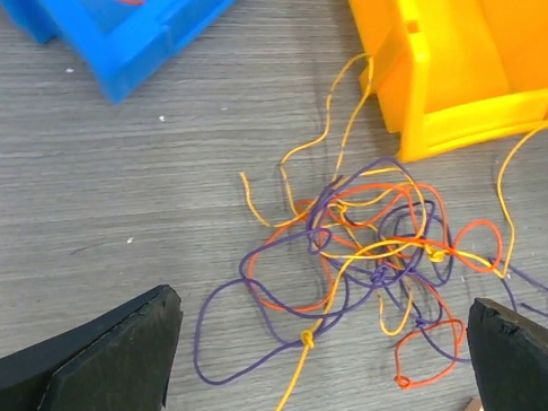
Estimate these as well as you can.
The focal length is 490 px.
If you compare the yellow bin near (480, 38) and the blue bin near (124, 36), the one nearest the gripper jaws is the blue bin.
